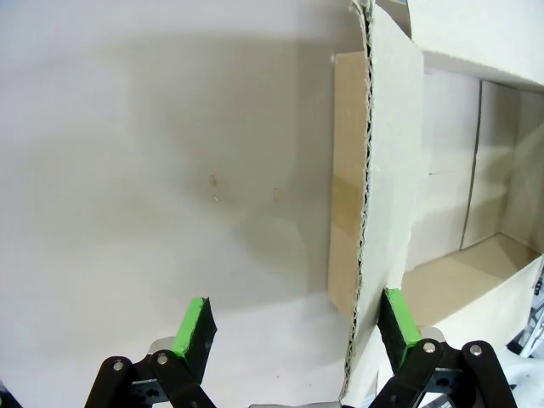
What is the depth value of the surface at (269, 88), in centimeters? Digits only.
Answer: 23.6
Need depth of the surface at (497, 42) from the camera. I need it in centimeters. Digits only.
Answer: 18.2
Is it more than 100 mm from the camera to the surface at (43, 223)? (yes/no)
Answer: yes
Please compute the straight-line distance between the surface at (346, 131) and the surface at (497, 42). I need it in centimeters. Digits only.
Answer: 16.3
